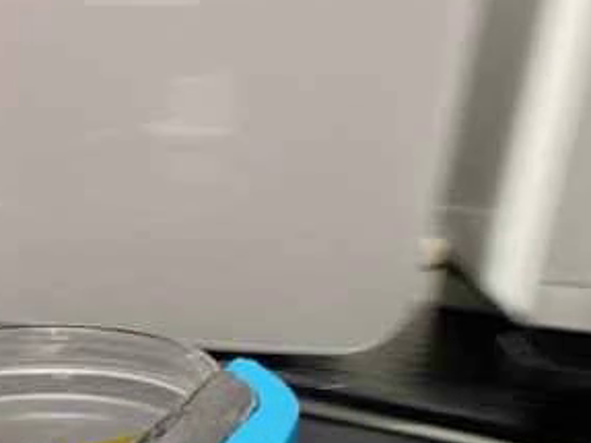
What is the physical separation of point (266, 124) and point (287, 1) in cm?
4.5

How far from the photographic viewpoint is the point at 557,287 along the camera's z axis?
1.115ft

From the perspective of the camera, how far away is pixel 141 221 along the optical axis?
37.2 centimetres

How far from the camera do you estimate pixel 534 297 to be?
0.341 metres

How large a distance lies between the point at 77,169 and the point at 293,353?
0.116m

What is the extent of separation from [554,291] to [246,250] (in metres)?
0.119

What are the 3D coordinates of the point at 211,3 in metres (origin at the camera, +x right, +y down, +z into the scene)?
(-0.032, -0.081, 0.352)

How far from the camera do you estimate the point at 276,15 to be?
13.81 inches

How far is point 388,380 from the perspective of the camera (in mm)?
398

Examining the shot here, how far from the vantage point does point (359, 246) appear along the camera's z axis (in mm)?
371

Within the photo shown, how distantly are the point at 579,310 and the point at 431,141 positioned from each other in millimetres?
83

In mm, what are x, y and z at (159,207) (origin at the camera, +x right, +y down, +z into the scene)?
(-54, -6, 370)

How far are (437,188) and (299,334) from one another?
0.081 meters

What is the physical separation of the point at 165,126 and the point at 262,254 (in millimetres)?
63

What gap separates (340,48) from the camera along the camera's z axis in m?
0.352

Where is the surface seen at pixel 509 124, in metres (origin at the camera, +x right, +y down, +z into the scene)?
(0.085, -0.038, 0.379)

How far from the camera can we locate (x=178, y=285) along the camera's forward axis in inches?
14.84

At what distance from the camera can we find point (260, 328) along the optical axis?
0.380 meters
